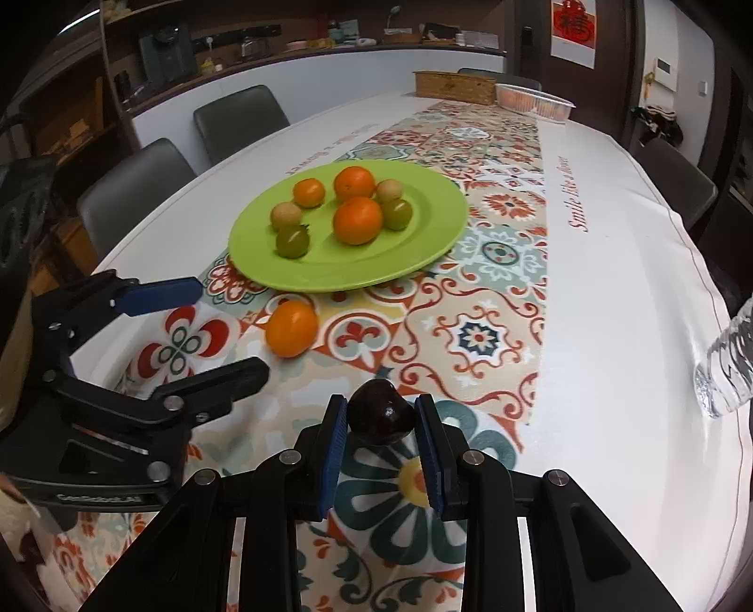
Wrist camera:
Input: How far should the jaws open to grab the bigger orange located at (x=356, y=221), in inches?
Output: Around 1.5 inches.
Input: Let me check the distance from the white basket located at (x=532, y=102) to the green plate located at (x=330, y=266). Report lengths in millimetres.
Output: Around 860 millimetres.
